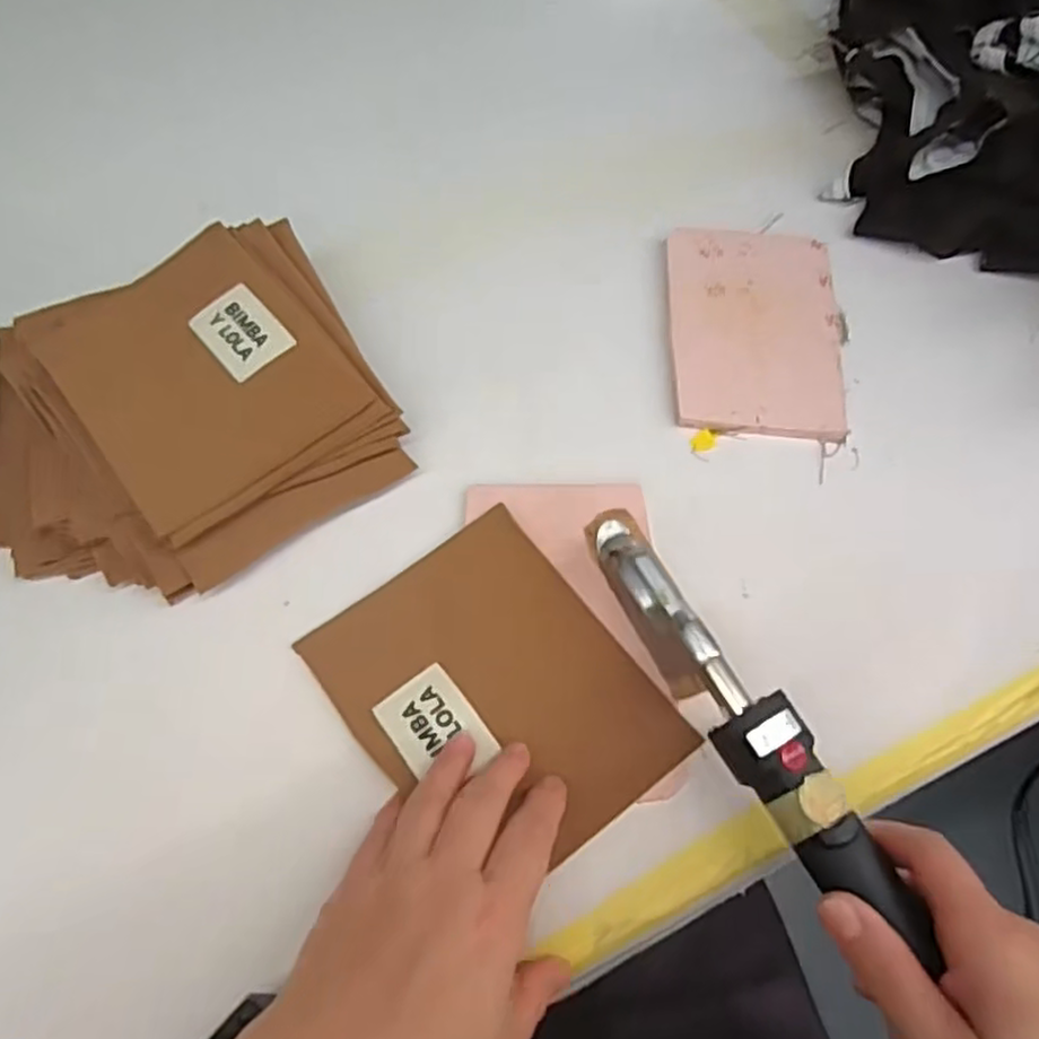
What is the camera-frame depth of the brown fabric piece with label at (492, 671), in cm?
39.8
